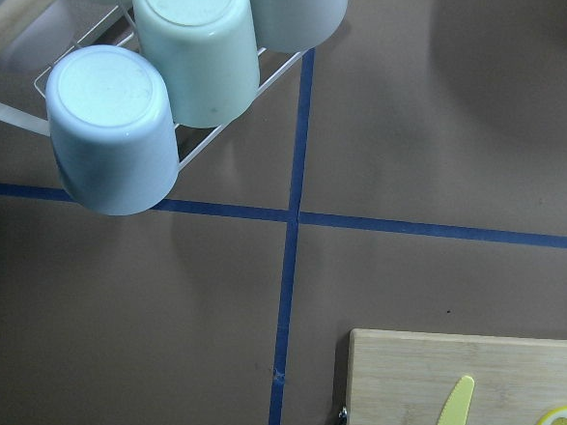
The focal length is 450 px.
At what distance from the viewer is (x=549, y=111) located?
14.42 inches

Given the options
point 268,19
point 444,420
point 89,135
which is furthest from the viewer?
point 444,420

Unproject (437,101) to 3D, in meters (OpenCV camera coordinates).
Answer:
(0.126, -0.090, 0.366)

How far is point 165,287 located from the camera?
14.29 inches

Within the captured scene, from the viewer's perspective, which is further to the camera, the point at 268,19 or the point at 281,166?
the point at 281,166

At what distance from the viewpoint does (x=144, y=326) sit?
1.188ft

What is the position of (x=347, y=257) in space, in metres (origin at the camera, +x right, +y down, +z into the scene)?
(0.052, 0.036, 0.365)

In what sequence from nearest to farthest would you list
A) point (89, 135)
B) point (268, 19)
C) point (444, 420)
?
point (89, 135) < point (268, 19) < point (444, 420)

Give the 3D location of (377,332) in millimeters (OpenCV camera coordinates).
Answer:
(74, 95, 355)

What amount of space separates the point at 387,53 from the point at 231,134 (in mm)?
144

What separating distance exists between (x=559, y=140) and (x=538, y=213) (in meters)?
0.063

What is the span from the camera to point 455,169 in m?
0.366

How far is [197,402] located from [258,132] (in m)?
0.223

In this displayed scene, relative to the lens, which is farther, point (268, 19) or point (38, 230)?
point (38, 230)

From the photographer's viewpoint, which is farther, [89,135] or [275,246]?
[275,246]

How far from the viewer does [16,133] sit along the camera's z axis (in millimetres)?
366

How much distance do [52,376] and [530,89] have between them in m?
0.452

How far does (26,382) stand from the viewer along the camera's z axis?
360 mm

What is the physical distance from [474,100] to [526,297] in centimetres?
16.5

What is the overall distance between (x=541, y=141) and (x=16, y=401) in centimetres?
47.4

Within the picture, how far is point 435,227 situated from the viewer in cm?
36.6

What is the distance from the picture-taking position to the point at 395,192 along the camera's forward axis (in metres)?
0.366

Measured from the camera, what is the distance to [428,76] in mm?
367
